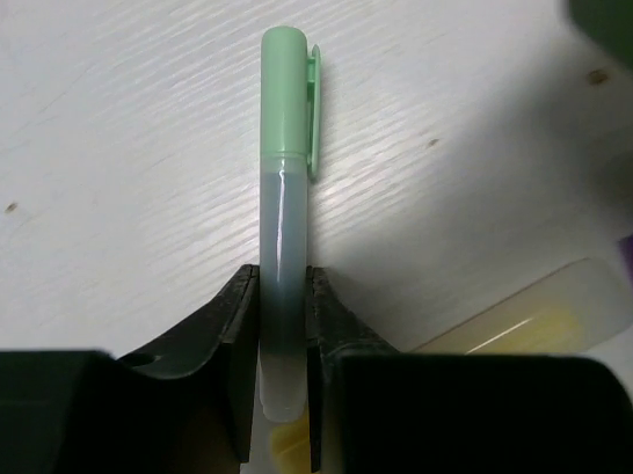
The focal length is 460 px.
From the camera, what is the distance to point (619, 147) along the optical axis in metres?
0.14

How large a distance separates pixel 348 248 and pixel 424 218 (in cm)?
2.7

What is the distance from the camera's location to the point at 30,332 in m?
0.16

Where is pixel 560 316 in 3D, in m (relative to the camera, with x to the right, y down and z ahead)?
(0.071, 0.023, 0.135)

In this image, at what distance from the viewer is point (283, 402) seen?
5.30 inches

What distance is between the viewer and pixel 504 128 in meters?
0.15

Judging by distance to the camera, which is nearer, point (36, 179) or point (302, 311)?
point (302, 311)

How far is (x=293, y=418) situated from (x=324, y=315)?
0.05m

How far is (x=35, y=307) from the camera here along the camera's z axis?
161 mm

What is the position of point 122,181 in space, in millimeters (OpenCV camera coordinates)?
(-69, -20, 158)

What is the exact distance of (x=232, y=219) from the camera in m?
0.15

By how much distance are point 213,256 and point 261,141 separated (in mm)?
44

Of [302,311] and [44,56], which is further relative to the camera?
[44,56]

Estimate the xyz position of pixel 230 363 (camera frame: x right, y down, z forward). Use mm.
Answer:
(-15, 22, 79)

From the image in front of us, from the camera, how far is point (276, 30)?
0.13 m

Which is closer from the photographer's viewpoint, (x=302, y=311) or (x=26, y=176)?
(x=302, y=311)

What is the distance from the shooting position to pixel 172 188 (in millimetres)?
157

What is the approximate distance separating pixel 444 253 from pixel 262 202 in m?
0.06

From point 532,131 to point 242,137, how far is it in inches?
3.73

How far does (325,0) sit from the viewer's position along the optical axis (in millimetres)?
153

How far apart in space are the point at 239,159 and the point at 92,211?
0.06 meters
